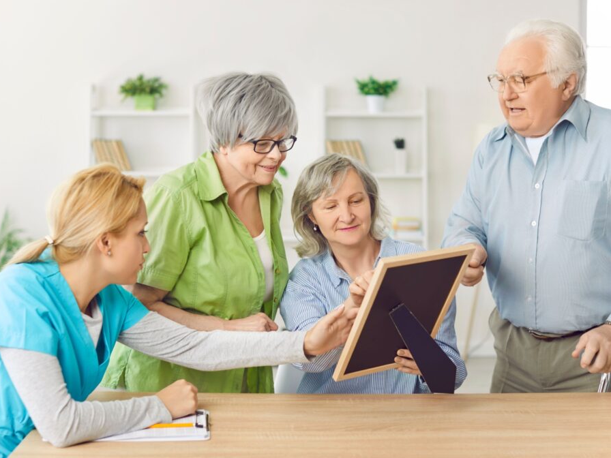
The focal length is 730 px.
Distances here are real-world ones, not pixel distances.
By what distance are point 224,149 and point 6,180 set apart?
153 inches

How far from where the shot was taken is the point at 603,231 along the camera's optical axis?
82.8 inches

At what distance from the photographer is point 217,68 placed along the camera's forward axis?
5466 millimetres

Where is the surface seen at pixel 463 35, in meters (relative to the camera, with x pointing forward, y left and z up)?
(5.50, -1.19, 1.46)

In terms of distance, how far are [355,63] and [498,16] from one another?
1134mm

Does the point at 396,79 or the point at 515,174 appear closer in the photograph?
the point at 515,174

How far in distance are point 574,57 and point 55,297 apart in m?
1.55

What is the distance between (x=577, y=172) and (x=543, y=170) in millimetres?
103

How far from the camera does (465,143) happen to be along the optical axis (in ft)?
18.3

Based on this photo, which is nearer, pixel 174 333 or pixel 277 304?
pixel 174 333

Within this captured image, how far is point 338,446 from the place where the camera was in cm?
156

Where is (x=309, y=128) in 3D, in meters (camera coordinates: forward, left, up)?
(5.52, -0.03, 0.76)

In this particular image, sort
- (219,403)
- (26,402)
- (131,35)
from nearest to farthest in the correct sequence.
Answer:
(26,402) < (219,403) < (131,35)

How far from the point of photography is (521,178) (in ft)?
7.40

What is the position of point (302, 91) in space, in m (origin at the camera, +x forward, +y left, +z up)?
(5.48, 0.02, 1.03)

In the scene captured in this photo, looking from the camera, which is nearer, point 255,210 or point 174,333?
point 174,333

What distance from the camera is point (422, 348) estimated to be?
1.82m

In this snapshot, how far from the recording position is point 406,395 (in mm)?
1894

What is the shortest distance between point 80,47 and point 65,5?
32 centimetres

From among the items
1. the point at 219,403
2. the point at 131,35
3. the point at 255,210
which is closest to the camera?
the point at 219,403

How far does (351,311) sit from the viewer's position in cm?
193

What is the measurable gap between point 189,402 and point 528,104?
1269 millimetres

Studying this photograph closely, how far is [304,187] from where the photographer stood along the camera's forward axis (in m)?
2.26
